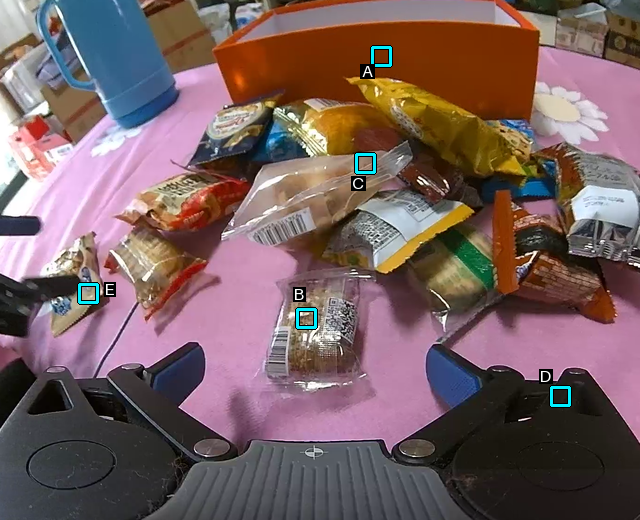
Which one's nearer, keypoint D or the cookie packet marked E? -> keypoint D
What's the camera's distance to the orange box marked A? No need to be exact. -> roughly 25 cm
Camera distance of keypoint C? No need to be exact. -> roughly 18 cm
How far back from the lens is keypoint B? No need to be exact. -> roughly 17 cm
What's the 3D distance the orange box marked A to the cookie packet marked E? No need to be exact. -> roughly 30 cm
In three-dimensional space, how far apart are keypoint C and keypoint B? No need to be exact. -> roughly 9 cm
